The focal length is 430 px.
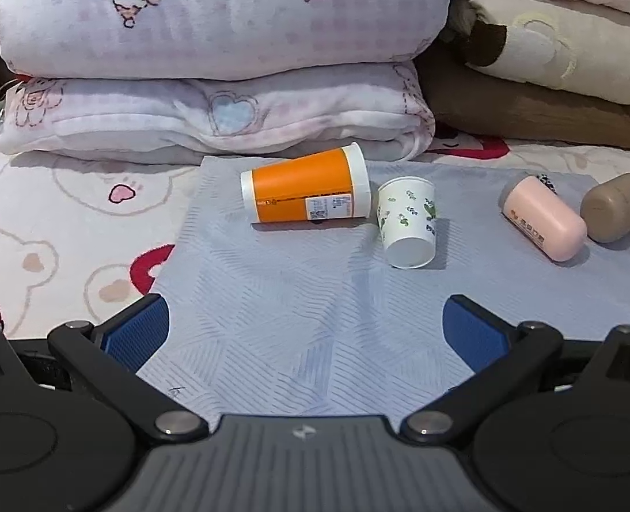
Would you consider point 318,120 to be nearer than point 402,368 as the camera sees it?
No

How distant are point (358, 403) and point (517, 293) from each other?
0.211 meters

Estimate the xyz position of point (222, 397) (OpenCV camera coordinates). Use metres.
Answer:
(-0.074, 0.118, 0.335)

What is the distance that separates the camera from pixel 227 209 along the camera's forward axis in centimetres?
49.6

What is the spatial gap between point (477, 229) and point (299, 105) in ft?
0.880

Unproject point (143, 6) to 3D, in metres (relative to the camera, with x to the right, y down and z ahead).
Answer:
(-0.198, -0.282, 0.405)

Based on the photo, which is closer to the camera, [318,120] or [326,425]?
[326,425]

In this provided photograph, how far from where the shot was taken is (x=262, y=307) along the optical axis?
0.404 meters

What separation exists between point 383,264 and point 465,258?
3.69 inches

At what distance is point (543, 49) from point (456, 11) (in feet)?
0.514

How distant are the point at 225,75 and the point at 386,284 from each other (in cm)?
32.7

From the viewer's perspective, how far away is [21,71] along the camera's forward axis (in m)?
0.446

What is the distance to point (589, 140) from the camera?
0.645 m

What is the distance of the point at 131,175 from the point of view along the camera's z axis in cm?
55.6

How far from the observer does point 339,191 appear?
17.42 inches

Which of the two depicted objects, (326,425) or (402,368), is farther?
(402,368)

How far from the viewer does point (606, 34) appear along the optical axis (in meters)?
0.519

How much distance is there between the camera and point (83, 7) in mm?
393

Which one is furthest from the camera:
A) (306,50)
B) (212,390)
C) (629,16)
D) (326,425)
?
(629,16)

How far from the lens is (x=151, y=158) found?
0.568 metres

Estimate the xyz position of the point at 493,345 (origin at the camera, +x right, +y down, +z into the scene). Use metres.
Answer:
(0.049, 0.026, 0.110)

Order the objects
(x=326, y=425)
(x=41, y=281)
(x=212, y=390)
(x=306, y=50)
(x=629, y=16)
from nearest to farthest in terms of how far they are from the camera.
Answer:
(x=326, y=425), (x=212, y=390), (x=41, y=281), (x=306, y=50), (x=629, y=16)

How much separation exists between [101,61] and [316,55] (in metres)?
0.271
